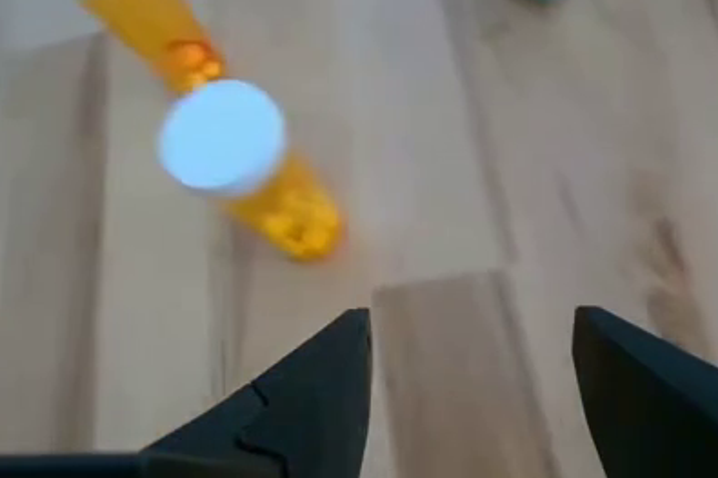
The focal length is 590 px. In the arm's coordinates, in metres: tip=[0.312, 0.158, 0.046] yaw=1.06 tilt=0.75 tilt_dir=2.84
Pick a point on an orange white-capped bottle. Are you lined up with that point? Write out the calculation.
Orange white-capped bottle: at (229, 159)
Going straight down, the gripper lands at: (503, 369)
Offset right in the image ≈ -0.051 m
Offset up in the image ≈ 0.037 m
Image right, in the arm's axes = (cos(yaw), sin(yaw)) = (cos(1.06), sin(1.06)) = (0.489, 0.872)
Image up, in the arm's axes = (-sin(yaw), cos(yaw)) = (-0.872, 0.489)
Move = offset right × image right + offset up × image up = -0.051 × (0.489, 0.872) + 0.037 × (-0.872, 0.489) = (-0.057, -0.026) m
Goal = tip + move = (0.312, 0.158) + (-0.057, -0.026) = (0.255, 0.132) m
Length of the move = √((-0.057)² + (-0.026)²) = 0.063 m
Lined up (within 0.02 m)? 0.063 ≥ 0.02, so no
